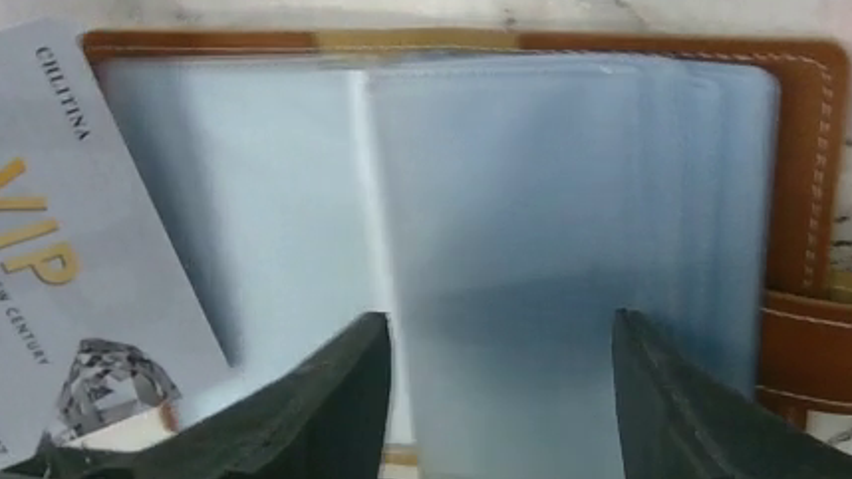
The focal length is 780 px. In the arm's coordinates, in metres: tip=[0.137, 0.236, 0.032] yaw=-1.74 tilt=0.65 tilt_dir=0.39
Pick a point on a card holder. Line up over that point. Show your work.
Card holder: at (831, 322)
Where the gripper would land: (513, 319)
Gap right in the picture ≈ 0.059 m
Gap up in the picture ≈ 0.007 m
Picture right, in the arm's axes = (cos(yaw), sin(yaw)) = (cos(-1.74), sin(-1.74)) = (-0.168, -0.986)
Picture up, in the arm's axes = (-sin(yaw), cos(yaw)) = (0.986, -0.168)
Move = gap right * picture right + gap up * picture up = 0.059 * (-0.168, -0.986) + 0.007 * (0.986, -0.168) = (-0.003, -0.059) m
New position = tip + move = (0.137, 0.236) + (-0.003, -0.059) = (0.134, 0.177) m
Length of the move = sqrt((-0.003)^2 + (-0.059)^2) = 0.059 m
Already lined up (within 0.02 m)? 0.059 >= 0.02, so no
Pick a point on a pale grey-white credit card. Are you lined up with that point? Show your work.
Pale grey-white credit card: at (36, 259)
Where the gripper would land: (513, 319)
Gap right in the picture ≈ -0.088 m
Gap up in the picture ≈ 0.013 m
Picture right, in the arm's axes = (cos(yaw), sin(yaw)) = (cos(-1.74), sin(-1.74)) = (-0.168, -0.986)
Picture up, in the arm's axes = (-sin(yaw), cos(yaw)) = (0.986, -0.168)
Move = gap right * picture right + gap up * picture up = -0.088 * (-0.168, -0.986) + 0.013 * (0.986, -0.168) = (0.028, 0.085) m
New position = tip + move = (0.137, 0.236) + (0.028, 0.085) = (0.165, 0.321) m
Length of the move = sqrt(0.028^2 + 0.085^2) = 0.089 m
Lined up (within 0.02 m)? 0.089 >= 0.02, so no
